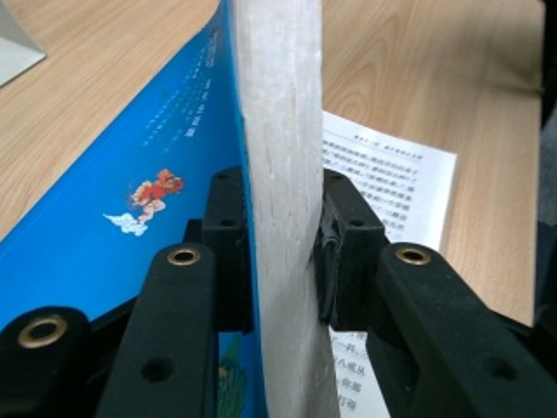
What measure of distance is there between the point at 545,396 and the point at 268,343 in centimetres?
5.2

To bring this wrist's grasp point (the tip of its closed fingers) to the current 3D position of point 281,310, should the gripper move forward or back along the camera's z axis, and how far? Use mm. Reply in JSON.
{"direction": "back", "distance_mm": 24}

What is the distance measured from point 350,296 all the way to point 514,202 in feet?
0.575

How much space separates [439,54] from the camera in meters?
0.304

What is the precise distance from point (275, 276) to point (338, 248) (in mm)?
16

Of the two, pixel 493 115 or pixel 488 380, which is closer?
pixel 488 380

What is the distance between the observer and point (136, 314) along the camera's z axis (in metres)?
0.059

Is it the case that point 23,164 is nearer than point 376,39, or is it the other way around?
point 23,164

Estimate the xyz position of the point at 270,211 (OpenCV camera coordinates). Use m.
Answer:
(-0.002, 0.001, 0.088)

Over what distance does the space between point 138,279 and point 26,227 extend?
0.071 meters

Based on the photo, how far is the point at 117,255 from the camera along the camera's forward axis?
174mm

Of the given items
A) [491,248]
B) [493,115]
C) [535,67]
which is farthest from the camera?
[535,67]

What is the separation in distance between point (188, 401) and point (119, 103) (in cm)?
24.7

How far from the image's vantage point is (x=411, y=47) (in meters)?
0.308

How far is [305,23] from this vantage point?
0.088 m

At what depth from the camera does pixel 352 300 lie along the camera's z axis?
0.088 meters

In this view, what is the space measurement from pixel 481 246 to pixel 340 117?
115mm

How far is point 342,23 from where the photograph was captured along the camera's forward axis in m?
0.327

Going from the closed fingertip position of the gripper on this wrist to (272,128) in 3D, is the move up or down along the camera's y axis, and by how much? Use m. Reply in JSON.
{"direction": "up", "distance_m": 0.021}

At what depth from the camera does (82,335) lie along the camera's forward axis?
5.9 centimetres

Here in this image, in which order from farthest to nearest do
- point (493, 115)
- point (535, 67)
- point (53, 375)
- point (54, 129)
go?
point (535, 67) > point (493, 115) > point (54, 129) > point (53, 375)

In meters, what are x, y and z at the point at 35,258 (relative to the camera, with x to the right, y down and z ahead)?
(-0.119, 0.024, 0.176)

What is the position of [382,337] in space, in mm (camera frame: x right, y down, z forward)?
(22, 27, 81)

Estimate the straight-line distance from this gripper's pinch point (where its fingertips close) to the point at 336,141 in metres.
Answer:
0.139

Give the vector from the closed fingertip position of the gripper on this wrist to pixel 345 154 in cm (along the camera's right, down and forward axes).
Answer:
(3.8, -3.5, 12.2)

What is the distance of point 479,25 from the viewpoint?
33.2cm

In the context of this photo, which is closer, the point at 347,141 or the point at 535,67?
the point at 347,141
